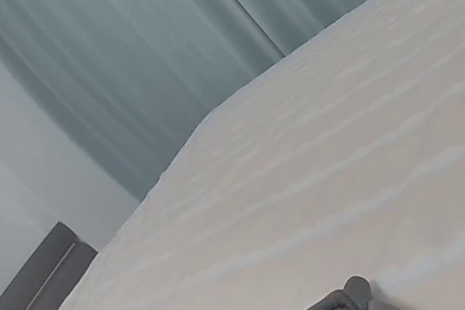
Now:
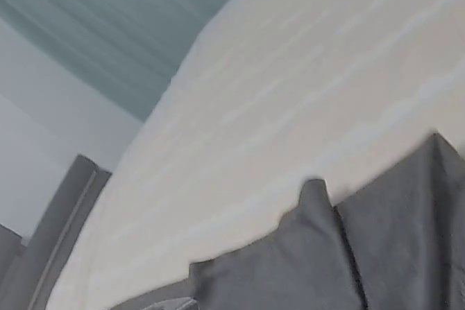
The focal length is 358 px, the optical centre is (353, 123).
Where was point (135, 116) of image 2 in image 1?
[132, 194]
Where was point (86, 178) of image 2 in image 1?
[63, 249]
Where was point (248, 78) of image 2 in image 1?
[239, 265]
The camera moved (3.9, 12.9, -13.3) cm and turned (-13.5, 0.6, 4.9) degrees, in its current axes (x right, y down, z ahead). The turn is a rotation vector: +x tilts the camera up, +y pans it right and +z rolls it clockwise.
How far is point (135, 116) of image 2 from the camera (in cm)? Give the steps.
Match in image 1: (132, 194)
Lens distortion: too large to triangulate
Depth ~ 232.8 cm
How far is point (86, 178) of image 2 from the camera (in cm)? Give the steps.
Match in image 1: (63, 249)
Lens distortion: too large to triangulate
Depth ~ 190.6 cm
